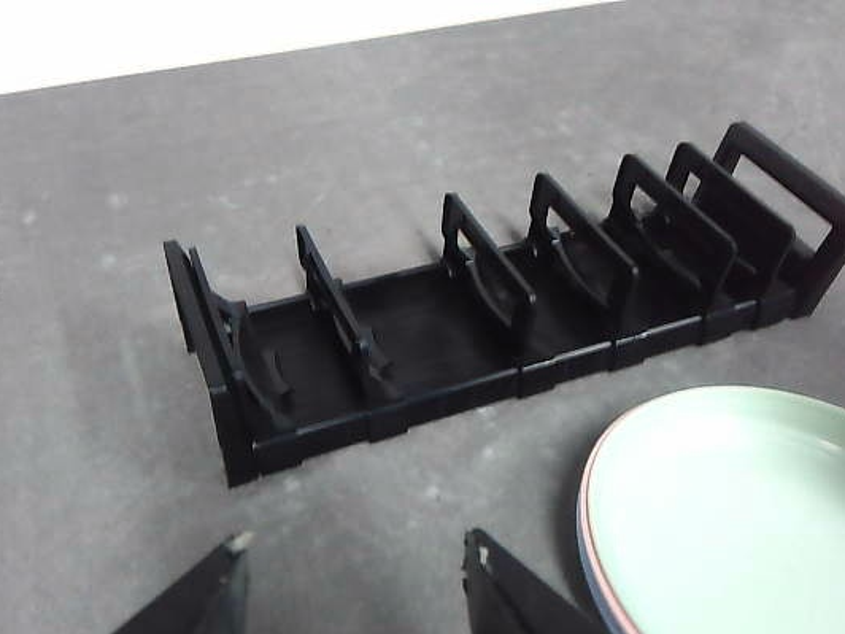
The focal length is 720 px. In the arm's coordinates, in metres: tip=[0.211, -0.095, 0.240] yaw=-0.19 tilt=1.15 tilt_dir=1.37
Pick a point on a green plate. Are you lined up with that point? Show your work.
Green plate: pixel (745, 542)
Spot straight below the gripper: below the picture
Offset right in the picture: about 0.197 m
Offset up in the picture: about 0.139 m
Picture right, in the arm's axes = (cos(yaw), sin(yaw)) = (cos(-0.19), sin(-0.19)) = (0.982, -0.189)
Picture up, in the arm's axes = (-sin(yaw), cos(yaw)) = (0.189, 0.982)
Move = offset right * picture right + offset up * picture up = 0.197 * (0.982, -0.189) + 0.139 * (0.189, 0.982) = (0.220, 0.099) m
New position = tip + move = (0.211, -0.095) + (0.220, 0.099) = (0.431, 0.004) m
Distance to move = sqrt(0.220^2 + 0.099^2) = 0.241 m
Lined up (within 0.02 m)? 0.241 >= 0.02, so no
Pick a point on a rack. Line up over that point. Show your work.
Rack: pixel (507, 318)
Spot straight below the gripper: below the picture
Offset right in the picture: about 0.088 m
Offset up in the picture: about 0.260 m
Picture right, in the arm's axes = (cos(yaw), sin(yaw)) = (cos(-0.19), sin(-0.19)) = (0.982, -0.189)
Picture up, in the arm's axes = (-sin(yaw), cos(yaw)) = (0.189, 0.982)
Move = offset right * picture right + offset up * picture up = 0.088 * (0.982, -0.189) + 0.260 * (0.189, 0.982) = (0.136, 0.239) m
New position = tip + move = (0.211, -0.095) + (0.136, 0.239) = (0.347, 0.144) m
Distance to move = sqrt(0.136^2 + 0.239^2) = 0.275 m
Lined up before moving (within 0.02 m)? 0.275 >= 0.02, so no
